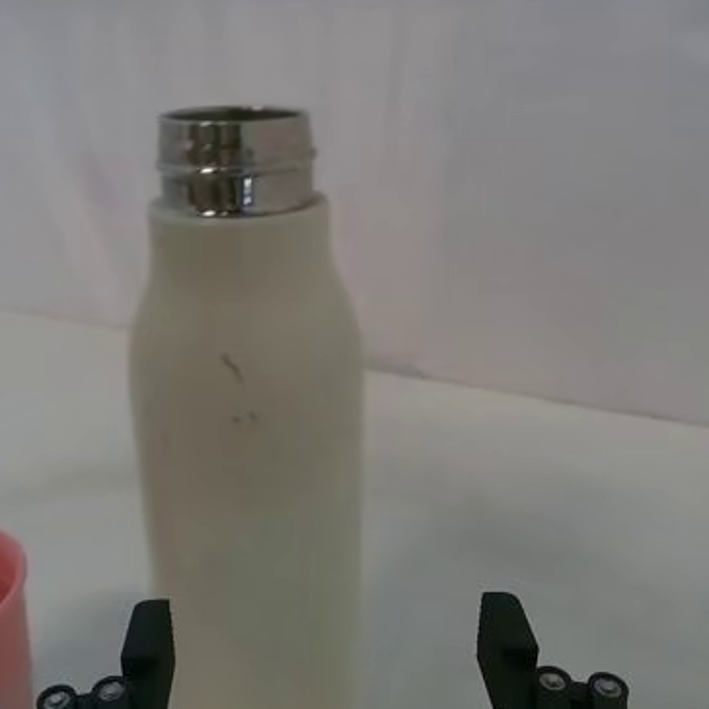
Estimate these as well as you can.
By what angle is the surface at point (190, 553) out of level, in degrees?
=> 89
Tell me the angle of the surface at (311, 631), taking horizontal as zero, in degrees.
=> 87
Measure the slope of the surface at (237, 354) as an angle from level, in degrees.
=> 74
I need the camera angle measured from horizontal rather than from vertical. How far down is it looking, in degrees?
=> 23
